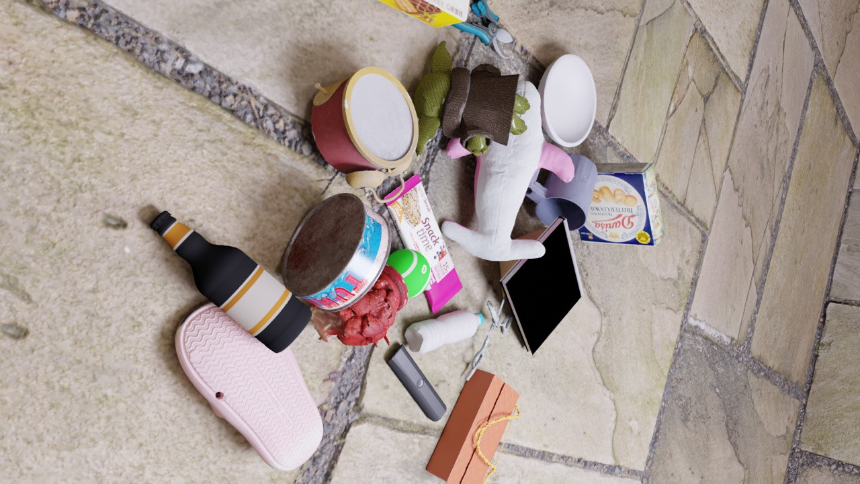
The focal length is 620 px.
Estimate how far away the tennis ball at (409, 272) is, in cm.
81.7
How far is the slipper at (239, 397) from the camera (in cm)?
68.7
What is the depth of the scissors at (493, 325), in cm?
96.2
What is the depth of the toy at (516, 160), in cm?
91.9
